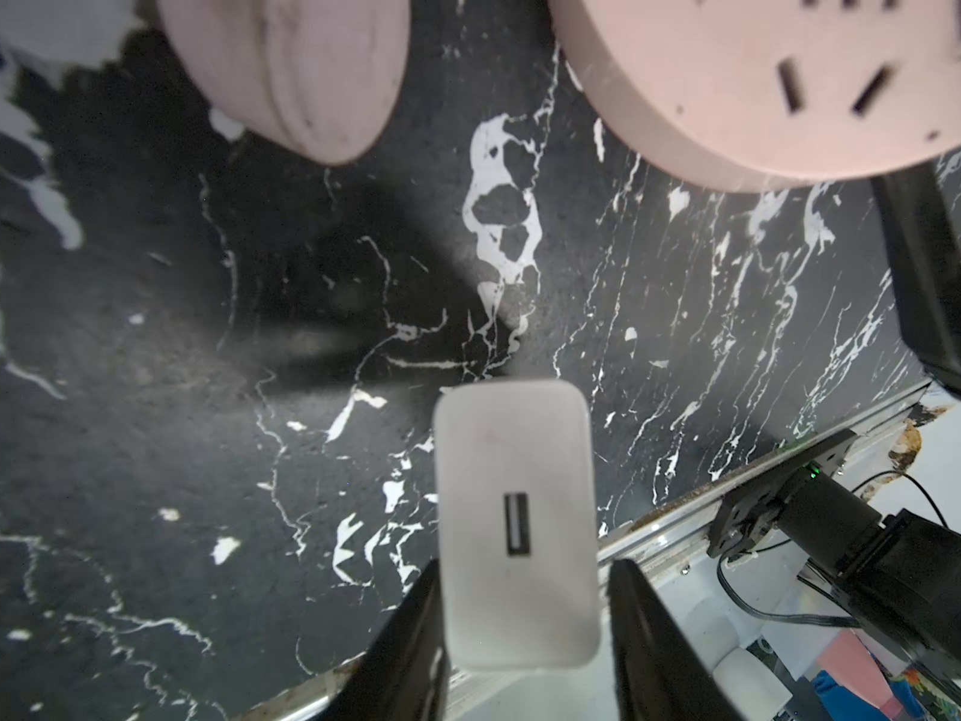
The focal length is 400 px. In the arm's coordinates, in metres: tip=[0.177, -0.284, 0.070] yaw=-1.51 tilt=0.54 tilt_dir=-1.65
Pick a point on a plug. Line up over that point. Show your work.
Plug: at (515, 500)
Where the gripper would land: (536, 581)
Offset right in the picture ≈ -0.004 m
Offset up in the picture ≈ 0.027 m
Picture right, in the arm's axes = (cos(yaw), sin(yaw)) = (cos(-1.51), sin(-1.51)) = (0.061, -0.998)
Picture up, in the arm's axes = (-sin(yaw), cos(yaw)) = (0.998, 0.061)
Move = offset right × picture right + offset up × picture up = -0.004 × (0.061, -0.998) + 0.027 × (0.998, 0.061) = (0.027, 0.006) m
Goal = tip + move = (0.177, -0.284) + (0.027, 0.006) = (0.204, -0.278) m
Length of the move = √(0.027² + 0.006²) = 0.028 m
Lined up before moving (within 0.02 m)? 0.028 ≥ 0.02, so no
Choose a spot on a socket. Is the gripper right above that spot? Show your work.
Socket: at (778, 94)
Where the gripper would land: (536, 581)
Offset right in the picture ≈ 0.042 m
Offset up in the picture ≈ 0.093 m
Picture right, in the arm's axes = (cos(yaw), sin(yaw)) = (cos(-1.51), sin(-1.51)) = (0.061, -0.998)
Picture up, in the arm's axes = (-sin(yaw), cos(yaw)) = (0.998, 0.061)
Move = offset right × picture right + offset up × picture up = 0.042 × (0.061, -0.998) + 0.093 × (0.998, 0.061) = (0.095, -0.036) m
Goal = tip + move = (0.177, -0.284) + (0.095, -0.036) = (0.272, -0.320) m
Length of the move = √(0.095² + (-0.036)²) = 0.102 m
Lined up (within 0.02 m)? 0.102 ≥ 0.02, so no
